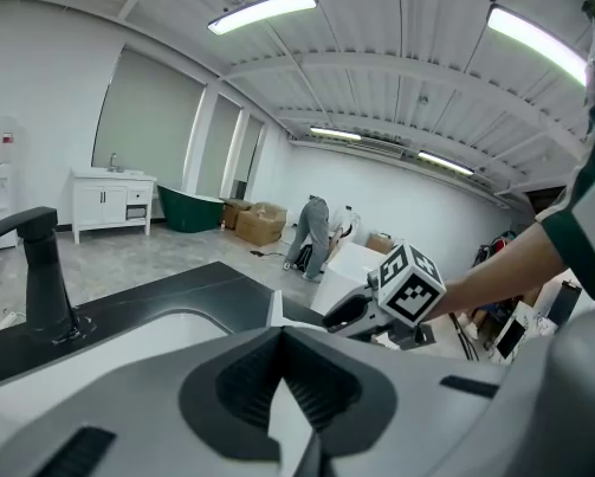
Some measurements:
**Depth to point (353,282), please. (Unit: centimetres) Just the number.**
122.2

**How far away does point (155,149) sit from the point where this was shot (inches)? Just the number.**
79.1

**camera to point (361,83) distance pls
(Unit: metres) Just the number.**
2.100

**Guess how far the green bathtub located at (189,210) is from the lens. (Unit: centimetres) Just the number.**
229.3

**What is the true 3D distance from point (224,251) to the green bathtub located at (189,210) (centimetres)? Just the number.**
82.6

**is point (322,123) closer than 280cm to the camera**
nope

